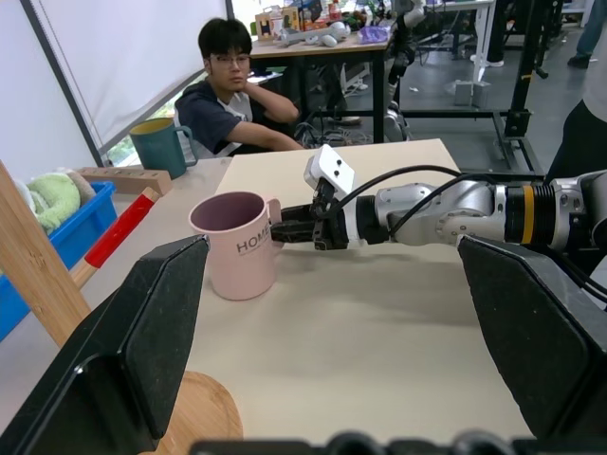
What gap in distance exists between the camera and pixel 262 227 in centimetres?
40.2

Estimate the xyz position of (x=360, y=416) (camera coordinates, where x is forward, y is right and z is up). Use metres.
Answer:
(0.300, 0.046, -0.152)

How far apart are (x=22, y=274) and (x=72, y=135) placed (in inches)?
34.62

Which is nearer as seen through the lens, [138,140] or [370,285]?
[370,285]

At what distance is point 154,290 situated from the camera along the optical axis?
70 millimetres

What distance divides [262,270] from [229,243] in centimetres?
5.6

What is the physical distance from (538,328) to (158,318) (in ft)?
0.239

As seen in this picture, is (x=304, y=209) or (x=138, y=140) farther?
(x=138, y=140)

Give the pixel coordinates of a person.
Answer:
[232,90]

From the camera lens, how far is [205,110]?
112.6 cm

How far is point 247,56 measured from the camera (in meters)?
1.176

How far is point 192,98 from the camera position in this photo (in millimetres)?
1143

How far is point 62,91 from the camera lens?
0.883 metres

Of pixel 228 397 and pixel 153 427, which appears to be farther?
pixel 228 397

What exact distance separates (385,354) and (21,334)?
1.346ft

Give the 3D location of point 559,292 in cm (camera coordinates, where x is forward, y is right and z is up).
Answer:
(6.9, 4.8, -1.2)

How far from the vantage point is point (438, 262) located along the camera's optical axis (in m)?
0.425

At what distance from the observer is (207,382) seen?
1.036 feet
